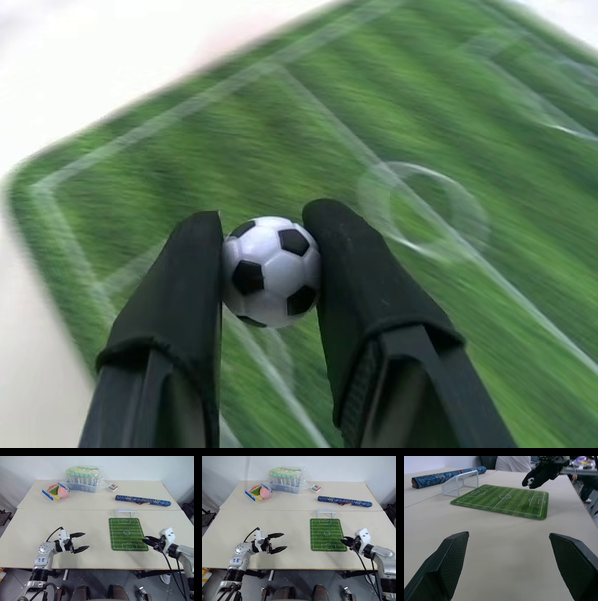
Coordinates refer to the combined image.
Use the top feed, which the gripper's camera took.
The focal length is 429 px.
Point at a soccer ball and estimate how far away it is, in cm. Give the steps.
Pixel: (271, 269)
Endpoints: (271, 217), (271, 327)
Span in pixels = 327 − 217 = 110 px
True span ≈ 2.2 cm
Depth = focal length × true span ÷ span in pixels = 429 × 2.2 ÷ 110 = 8.6 cm
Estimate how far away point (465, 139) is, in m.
0.164
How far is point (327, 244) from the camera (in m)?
0.081
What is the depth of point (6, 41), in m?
0.204
